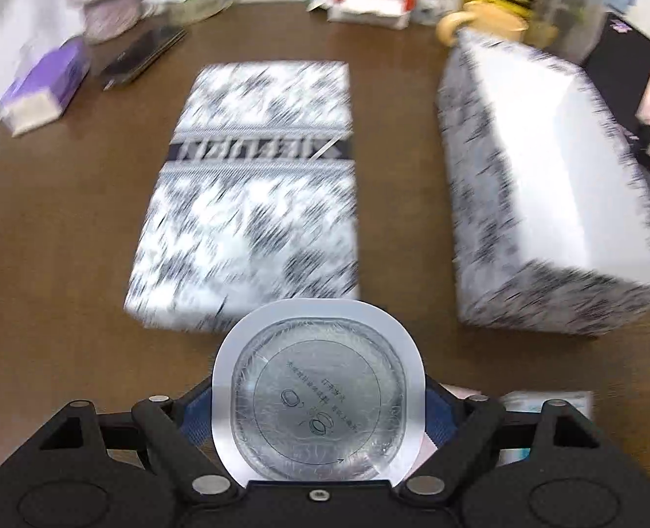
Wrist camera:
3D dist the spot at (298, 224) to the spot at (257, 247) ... 33mm
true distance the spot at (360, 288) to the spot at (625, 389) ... 294mm
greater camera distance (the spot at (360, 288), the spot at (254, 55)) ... The spot at (254, 55)
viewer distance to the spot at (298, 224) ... 261mm
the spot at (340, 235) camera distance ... 256mm
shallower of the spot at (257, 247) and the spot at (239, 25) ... The spot at (257, 247)
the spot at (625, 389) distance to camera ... 260mm
